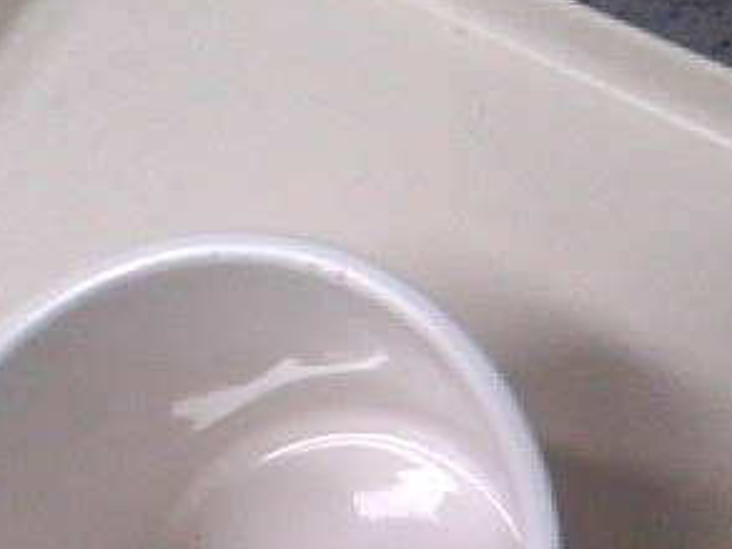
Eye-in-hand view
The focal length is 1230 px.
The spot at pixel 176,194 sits 27.5cm from the camera.
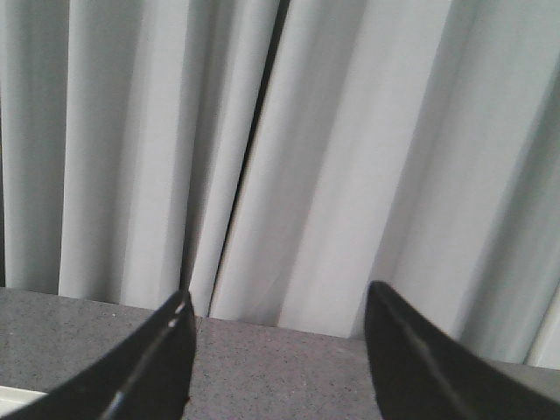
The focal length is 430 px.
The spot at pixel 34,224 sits 66.9cm from the camera.
